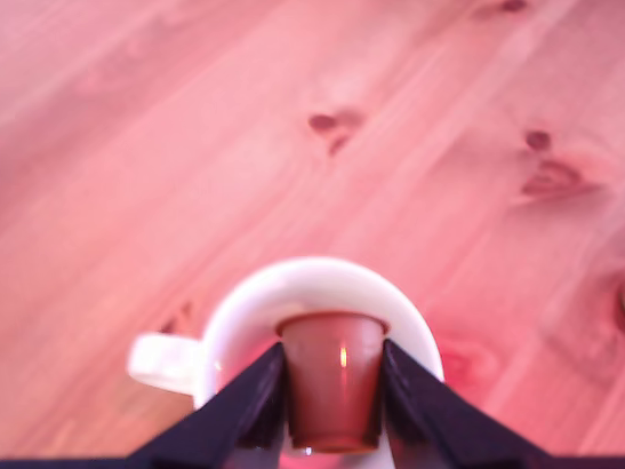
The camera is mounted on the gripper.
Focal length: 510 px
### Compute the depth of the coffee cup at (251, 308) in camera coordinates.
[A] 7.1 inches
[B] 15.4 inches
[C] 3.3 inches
[A]

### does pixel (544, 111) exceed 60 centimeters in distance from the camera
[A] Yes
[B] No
[B]

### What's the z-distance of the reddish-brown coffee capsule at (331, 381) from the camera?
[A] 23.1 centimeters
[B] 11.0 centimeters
[B]

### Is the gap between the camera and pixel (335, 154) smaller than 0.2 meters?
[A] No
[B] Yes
[A]

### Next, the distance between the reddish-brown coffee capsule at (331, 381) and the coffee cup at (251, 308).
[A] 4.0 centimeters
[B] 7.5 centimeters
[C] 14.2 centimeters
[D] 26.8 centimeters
[B]

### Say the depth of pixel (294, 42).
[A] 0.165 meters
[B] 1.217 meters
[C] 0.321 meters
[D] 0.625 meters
[C]

